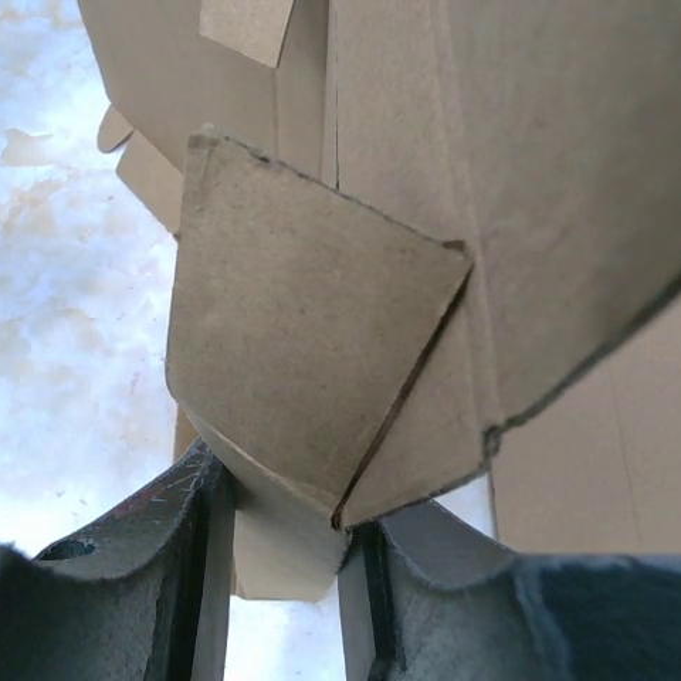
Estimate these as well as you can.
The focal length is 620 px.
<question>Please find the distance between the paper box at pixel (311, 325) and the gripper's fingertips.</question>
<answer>approx. 7.9 cm</answer>
